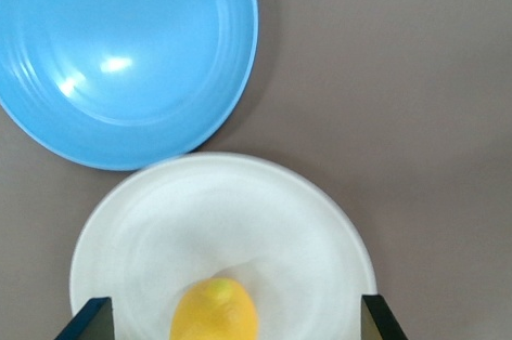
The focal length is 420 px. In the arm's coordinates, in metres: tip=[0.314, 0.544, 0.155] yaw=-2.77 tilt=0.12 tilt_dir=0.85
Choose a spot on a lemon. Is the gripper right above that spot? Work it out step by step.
Lemon: at (213, 338)
Going straight down, the gripper lands at: (269, 199)
Gap right in the picture ≈ -0.033 m
Gap up in the picture ≈ -0.080 m
Picture right, in the arm's axes = (cos(yaw), sin(yaw)) = (cos(-2.77), sin(-2.77)) = (-0.932, -0.363)
Picture up, in the arm's axes = (-sin(yaw), cos(yaw)) = (0.363, -0.932)
Move = gap right × picture right + gap up × picture up = -0.033 × (-0.932, -0.363) + (-0.080) × (0.363, -0.932) = (0.002, 0.087) m
New position = tip + move = (0.314, 0.544) + (0.002, 0.087) = (0.316, 0.631) m
Length of the move = √(0.002² + 0.087²) = 0.087 m
Lined up (within 0.02 m)? 0.087 ≥ 0.02, so no
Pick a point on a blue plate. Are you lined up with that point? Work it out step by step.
Blue plate: at (114, 3)
Going straight down, the gripper lands at: (269, 199)
Gap right in the picture ≈ -0.107 m
Gap up in the picture ≈ 0.141 m
Picture right, in the arm's axes = (cos(yaw), sin(yaw)) = (cos(-2.77), sin(-2.77)) = (-0.932, -0.363)
Picture up, in the arm's axes = (-sin(yaw), cos(yaw)) = (0.363, -0.932)
Move = gap right × picture right + gap up × picture up = -0.107 × (-0.932, -0.363) + 0.141 × (0.363, -0.932) = (0.151, -0.093) m
New position = tip + move = (0.314, 0.544) + (0.151, -0.093) = (0.465, 0.451) m
Length of the move = √(0.151² + (-0.093)²) = 0.177 m
Lined up (within 0.02 m)? 0.177 ≥ 0.02, so no
